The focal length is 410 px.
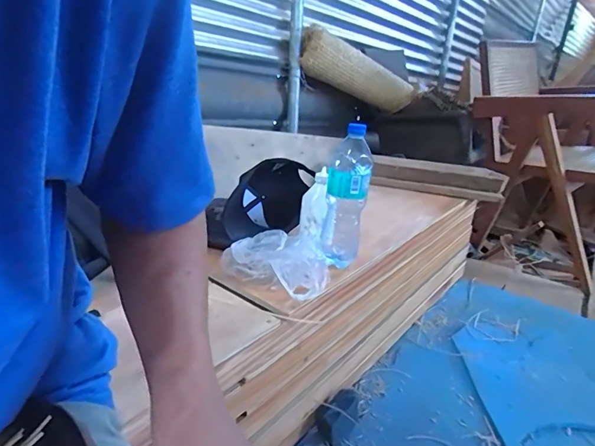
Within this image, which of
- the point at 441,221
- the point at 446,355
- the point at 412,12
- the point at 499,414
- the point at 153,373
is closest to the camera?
the point at 153,373

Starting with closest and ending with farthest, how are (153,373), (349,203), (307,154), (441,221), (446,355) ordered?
1. (153,373)
2. (349,203)
3. (446,355)
4. (441,221)
5. (307,154)

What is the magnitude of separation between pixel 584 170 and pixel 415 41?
111.4 centimetres

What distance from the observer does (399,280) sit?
104.7 centimetres

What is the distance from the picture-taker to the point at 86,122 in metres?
0.220

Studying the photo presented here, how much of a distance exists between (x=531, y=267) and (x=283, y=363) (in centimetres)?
153.5

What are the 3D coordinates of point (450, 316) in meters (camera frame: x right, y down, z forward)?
(0.467, 0.286, 1.263)

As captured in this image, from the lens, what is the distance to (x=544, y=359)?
1.069 metres

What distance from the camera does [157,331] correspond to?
0.270m

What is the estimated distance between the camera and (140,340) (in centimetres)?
30.1

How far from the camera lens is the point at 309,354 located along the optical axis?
2.432ft

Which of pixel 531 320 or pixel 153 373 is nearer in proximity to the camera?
pixel 153 373

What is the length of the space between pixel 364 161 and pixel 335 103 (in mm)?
1156

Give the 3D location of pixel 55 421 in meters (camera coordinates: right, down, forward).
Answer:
(-0.158, 0.130, 0.271)

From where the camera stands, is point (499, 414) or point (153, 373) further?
point (499, 414)

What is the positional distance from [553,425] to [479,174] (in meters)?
0.764

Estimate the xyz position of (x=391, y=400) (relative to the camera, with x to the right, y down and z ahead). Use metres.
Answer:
(0.205, 0.389, 0.908)

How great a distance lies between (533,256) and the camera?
2010 millimetres

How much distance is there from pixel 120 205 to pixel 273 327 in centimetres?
37.9

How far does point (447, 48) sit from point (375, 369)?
2.116m

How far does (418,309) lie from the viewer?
123.4 centimetres

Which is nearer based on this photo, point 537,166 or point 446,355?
point 446,355

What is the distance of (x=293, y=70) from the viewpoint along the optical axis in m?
1.553
